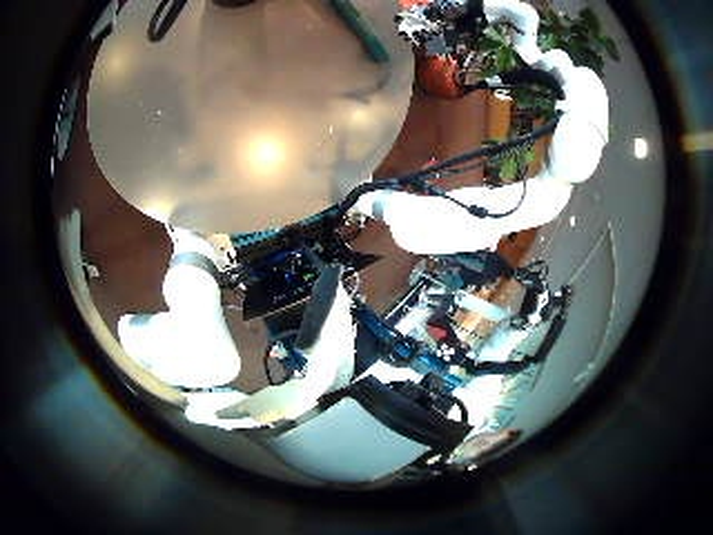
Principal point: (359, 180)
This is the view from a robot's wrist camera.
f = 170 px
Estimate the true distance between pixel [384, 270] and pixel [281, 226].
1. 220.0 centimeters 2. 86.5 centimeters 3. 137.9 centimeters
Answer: 1
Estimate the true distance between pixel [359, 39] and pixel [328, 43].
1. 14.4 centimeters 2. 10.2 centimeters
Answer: 2
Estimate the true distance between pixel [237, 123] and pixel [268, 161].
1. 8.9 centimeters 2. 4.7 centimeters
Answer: 1
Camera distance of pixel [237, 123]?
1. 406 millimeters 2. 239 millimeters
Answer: 2
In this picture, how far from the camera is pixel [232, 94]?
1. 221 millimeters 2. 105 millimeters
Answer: 1
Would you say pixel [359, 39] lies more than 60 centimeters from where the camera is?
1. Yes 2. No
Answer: 2
